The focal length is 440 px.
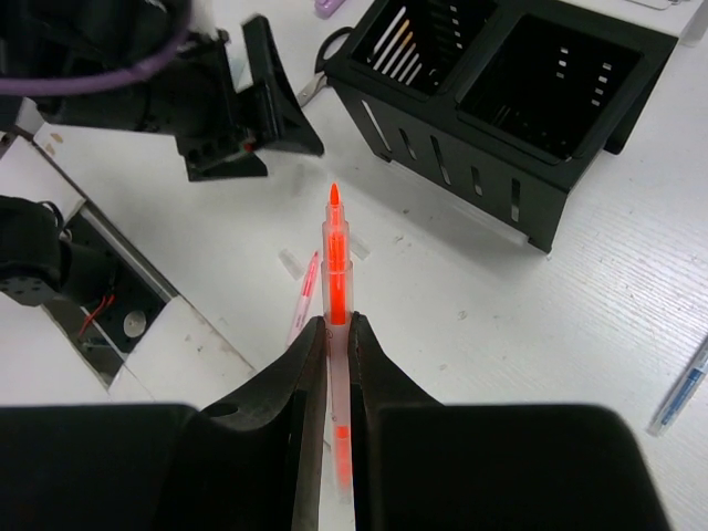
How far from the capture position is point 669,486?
294 millimetres

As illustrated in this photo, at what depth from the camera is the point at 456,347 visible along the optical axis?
36.2 cm

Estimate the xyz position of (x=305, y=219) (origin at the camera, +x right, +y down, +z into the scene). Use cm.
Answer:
(-5.0, -4.9, 43.7)

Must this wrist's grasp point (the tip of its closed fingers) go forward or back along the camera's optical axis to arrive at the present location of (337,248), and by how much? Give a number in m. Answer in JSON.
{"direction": "back", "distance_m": 0.021}

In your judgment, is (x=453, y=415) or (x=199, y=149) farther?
(x=199, y=149)

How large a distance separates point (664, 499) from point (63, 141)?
0.76 metres

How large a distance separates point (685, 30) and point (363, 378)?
0.28 meters

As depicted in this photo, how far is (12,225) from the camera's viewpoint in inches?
15.12

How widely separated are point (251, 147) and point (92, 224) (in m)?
0.31

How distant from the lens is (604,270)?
1.112ft

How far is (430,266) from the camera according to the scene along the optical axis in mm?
385

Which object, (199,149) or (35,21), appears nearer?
(35,21)

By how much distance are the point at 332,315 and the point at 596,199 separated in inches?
12.08

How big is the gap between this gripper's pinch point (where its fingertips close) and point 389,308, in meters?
0.24

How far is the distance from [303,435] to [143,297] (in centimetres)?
47.4

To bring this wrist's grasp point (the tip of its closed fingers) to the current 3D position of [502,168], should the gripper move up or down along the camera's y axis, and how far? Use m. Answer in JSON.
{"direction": "up", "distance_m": 0.080}

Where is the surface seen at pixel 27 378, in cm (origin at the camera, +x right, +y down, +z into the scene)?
(-39.1, 13.1, 51.3)

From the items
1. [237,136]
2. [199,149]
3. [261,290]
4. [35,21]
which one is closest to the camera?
[35,21]

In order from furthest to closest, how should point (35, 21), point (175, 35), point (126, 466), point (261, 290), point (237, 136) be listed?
point (261, 290) > point (237, 136) > point (175, 35) > point (35, 21) > point (126, 466)

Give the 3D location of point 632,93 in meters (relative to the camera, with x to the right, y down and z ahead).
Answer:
(0.151, -0.096, 0.236)

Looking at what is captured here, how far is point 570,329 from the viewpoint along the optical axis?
1.106 ft

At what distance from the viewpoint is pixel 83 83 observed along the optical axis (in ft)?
0.80

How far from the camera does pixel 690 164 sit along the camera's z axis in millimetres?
336

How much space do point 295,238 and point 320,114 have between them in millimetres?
137

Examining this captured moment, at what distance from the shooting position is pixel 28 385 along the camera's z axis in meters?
0.51

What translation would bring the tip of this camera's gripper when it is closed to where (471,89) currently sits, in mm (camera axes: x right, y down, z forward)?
(78, -131, 123)

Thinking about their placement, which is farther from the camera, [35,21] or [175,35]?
[175,35]
